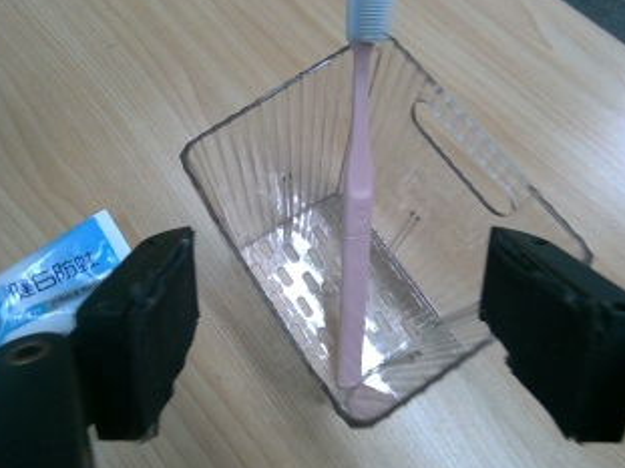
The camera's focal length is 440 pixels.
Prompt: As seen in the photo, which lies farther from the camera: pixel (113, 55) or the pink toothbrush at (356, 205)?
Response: Pixel (113, 55) is further away.

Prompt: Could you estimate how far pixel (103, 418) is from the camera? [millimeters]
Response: Close to 69 millimeters.

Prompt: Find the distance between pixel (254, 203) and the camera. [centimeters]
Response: 21.3 centimeters from the camera.

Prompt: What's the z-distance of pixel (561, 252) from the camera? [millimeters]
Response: Close to 87 millimeters.

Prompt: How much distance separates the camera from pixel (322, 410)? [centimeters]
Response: Its depth is about 22.2 centimeters.

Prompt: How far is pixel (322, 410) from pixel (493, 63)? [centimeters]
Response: roughly 26.0 centimeters

